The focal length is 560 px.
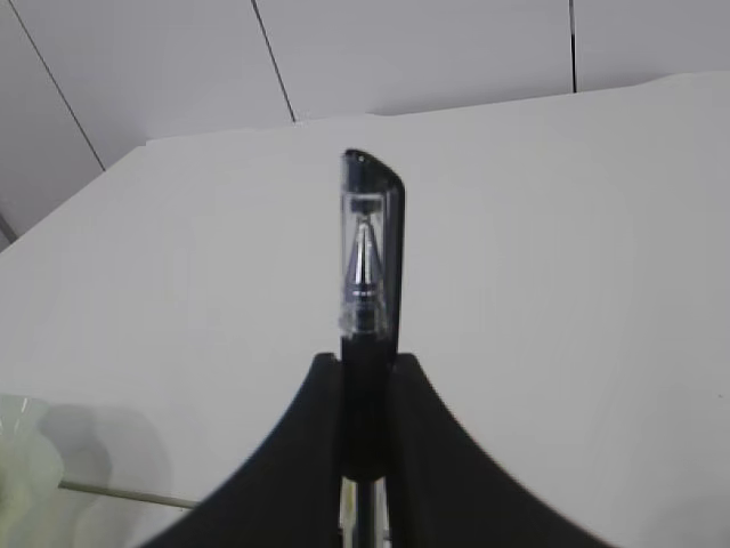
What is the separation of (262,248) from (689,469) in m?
0.42

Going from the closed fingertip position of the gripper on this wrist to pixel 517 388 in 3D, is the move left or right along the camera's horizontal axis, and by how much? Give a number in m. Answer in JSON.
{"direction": "right", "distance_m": 0.097}

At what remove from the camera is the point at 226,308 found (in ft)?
1.70

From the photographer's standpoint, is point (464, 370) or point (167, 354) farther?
point (167, 354)

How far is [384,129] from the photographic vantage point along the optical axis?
76.9cm

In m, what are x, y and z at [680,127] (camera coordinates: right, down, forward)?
(0.320, -0.128, 0.577)

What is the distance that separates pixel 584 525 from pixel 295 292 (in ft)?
1.00

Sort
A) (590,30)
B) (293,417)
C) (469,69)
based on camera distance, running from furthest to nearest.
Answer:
1. (469,69)
2. (590,30)
3. (293,417)

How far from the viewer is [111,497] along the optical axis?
14.72 inches

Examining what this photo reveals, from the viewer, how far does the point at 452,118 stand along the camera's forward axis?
0.74 m

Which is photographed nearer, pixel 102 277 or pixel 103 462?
pixel 103 462

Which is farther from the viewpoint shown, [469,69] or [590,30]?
[469,69]

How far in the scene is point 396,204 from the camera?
0.379ft

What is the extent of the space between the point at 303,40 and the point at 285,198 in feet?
0.86

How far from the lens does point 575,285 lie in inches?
16.76

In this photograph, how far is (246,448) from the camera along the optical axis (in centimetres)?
37.8

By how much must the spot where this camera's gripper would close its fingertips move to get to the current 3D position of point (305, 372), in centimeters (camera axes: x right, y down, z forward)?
(-4.6, 6.5, 30.1)

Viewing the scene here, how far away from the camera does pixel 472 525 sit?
0.06 m

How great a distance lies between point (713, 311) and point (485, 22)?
47.4cm

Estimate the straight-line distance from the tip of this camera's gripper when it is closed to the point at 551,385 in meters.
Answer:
0.27

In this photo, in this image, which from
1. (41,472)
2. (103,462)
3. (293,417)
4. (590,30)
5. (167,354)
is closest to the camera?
(293,417)

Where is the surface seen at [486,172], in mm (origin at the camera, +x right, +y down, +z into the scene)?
(128, -85, 602)

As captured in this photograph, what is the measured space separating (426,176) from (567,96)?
0.23 meters

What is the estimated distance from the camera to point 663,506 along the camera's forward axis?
0.913 ft

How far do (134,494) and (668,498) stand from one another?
31.9cm

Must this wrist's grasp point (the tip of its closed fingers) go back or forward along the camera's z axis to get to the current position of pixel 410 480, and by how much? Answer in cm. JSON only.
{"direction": "back", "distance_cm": 4.8}

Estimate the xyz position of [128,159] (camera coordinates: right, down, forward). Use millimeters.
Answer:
(-403, -157, 949)
